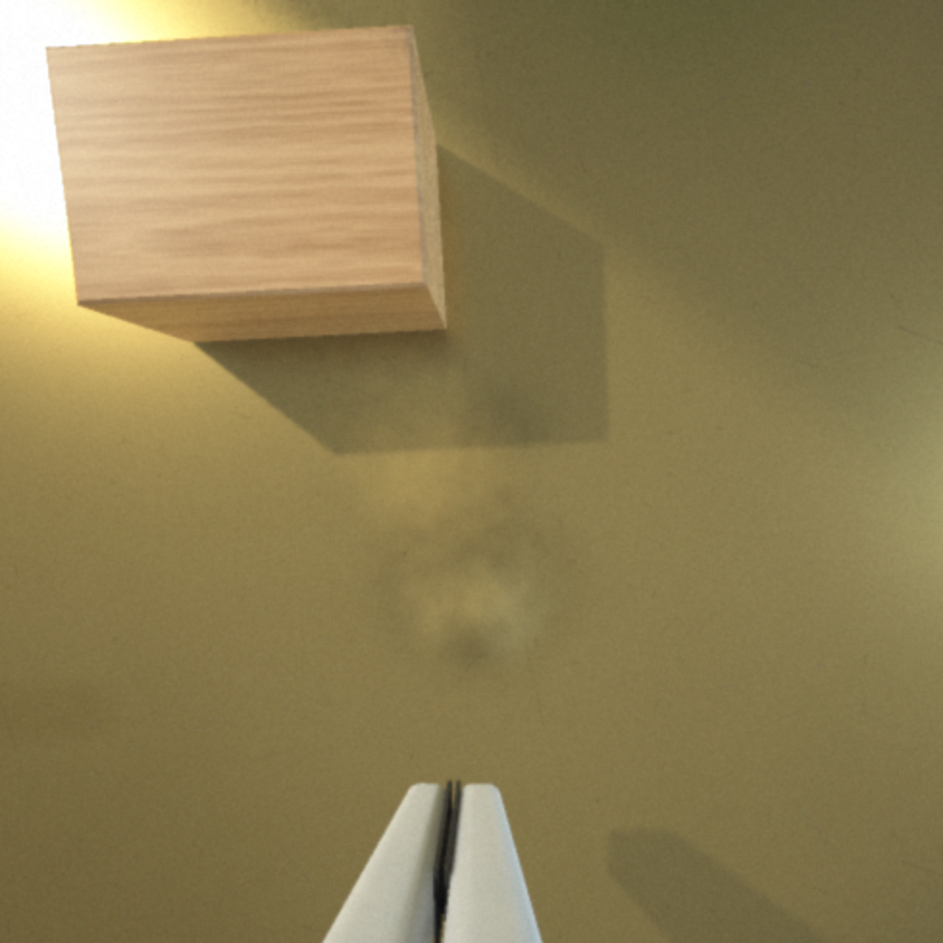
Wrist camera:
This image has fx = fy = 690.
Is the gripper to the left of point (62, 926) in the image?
no
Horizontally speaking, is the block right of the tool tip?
no
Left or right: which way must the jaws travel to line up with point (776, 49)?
right
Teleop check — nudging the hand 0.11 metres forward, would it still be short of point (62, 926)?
no
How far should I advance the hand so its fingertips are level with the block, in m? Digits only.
0.006
